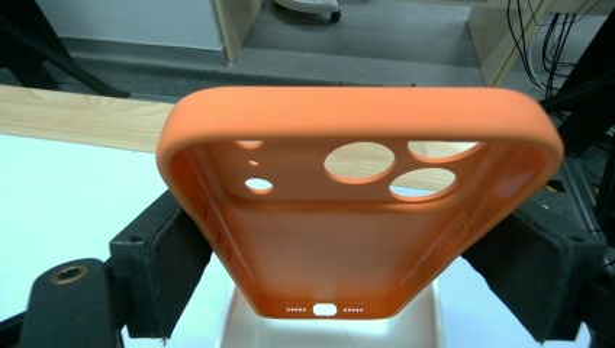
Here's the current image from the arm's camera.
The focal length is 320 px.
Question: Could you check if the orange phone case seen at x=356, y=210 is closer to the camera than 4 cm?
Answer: No.

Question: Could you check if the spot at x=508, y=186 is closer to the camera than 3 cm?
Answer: No.

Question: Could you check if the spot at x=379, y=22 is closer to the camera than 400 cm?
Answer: Yes.

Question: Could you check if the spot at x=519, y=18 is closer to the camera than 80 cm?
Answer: No.

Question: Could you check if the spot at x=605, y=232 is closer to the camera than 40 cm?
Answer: No.

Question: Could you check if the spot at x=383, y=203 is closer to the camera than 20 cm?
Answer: Yes.

